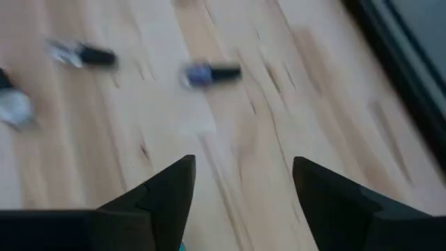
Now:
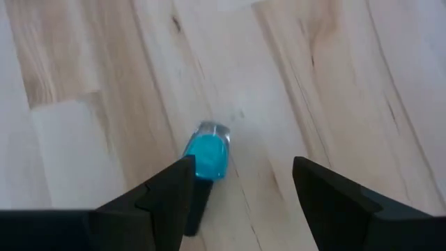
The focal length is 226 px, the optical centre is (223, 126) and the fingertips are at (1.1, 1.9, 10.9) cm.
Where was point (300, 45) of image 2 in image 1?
[231, 164]
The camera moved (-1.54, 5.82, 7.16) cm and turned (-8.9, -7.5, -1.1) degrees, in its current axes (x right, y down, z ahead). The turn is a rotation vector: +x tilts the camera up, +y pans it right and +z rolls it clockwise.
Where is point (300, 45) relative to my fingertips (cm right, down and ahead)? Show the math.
Same point in image 1: (231, 164)
Lens distortion: small
Without the rotation = (231, 164) rotated by (8.9, 7.5, 1.1) degrees = (260, 129)
Parallax in y = 129 - 45 = 84 px
Pixels from centre = 129 - 126 = 3 px
Depth = (focal length * move down - pixels from centre * move ahead) / parallax = (226 * 5.82 - 3 * 7.16) / 84 = (1315.32 - 21.48) / 84 = 1293.84 / 84 = 15.4 cm
Right of the camera = (x - centre x) * depth / focal length = (300 - 223) * 15.4 / 226 = 5.2 cm
Down from the camera = (y - centre y) * depth / focal length = (45 - 126) * 15.4 / 226 = -5.5 cm
From the fingertips = (right, down, depth) - fingertips = (5.2, -5.5, 15.4) - (1.1, 1.9, 10.9) = (4.1, -7.4, 4.5) cm
Between the fingers? no
